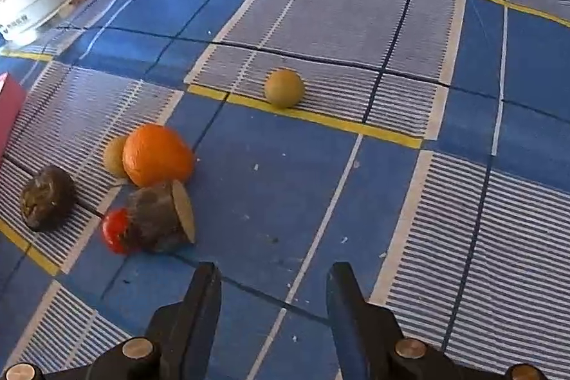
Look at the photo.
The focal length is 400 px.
Q1. Is the small tan ball at column 282, row 88's width bigger than 1 centimetre? Yes or no?
A1. yes

Q2. For this image, determine the depth of the small tan ball at column 282, row 88. Answer in centimetres. A rough figure will do. Spell it out.
A2. twenty-four centimetres

Q3. Estimate the camera's range to the red tomato at column 114, row 224. Answer in centimetres. A rough figure will do. Spell it out.
A3. twenty centimetres

Q4. Depth to the blue checked cloth, please. Answer in centimetres. A rough figure will do. Spell it out.
A4. eighteen centimetres

